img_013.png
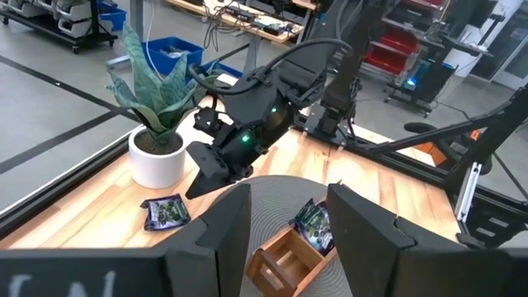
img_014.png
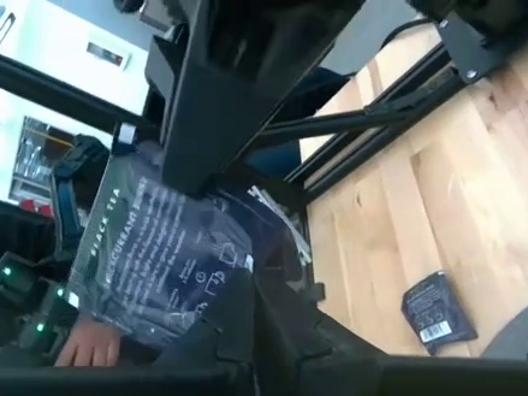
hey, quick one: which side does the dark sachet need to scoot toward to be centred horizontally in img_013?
right
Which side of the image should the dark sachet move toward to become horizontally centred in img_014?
left
